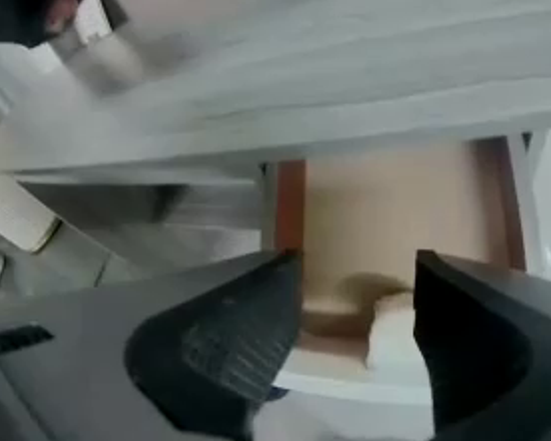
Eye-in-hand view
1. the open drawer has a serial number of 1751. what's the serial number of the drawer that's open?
the open drawer's serial number is 1751.
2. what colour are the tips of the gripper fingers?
black
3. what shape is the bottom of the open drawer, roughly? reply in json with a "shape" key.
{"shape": "rectangular"}
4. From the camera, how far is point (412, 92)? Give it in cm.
11.8 cm, roughly.
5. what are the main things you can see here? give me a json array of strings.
["tabletop", "open drawer", "gripper fingers", "floor"]
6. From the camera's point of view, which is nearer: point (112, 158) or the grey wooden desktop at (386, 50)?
The grey wooden desktop at (386, 50) sits closer.
